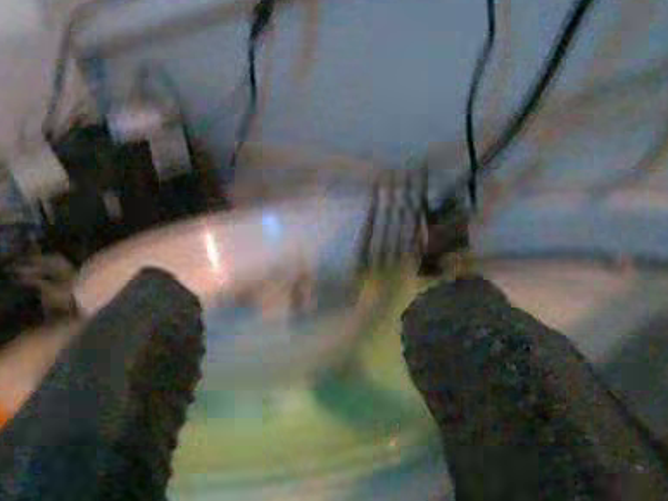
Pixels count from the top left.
| the surface at (275, 9) range from camera (centimeters) | 53.4 |
| lens-to-surface at (627, 310) distance (centimeters) | 35.8 |
| the surface at (64, 456) depth from viewpoint (centimeters) | 6.1 |
| the surface at (194, 348) depth from viewpoint (centimeters) | 9.7 |
| the surface at (7, 102) distance to camera (centimeters) | 70.4 |
| true distance the surface at (518, 12) to the surface at (194, 348) (centimeters) | 36.6 |
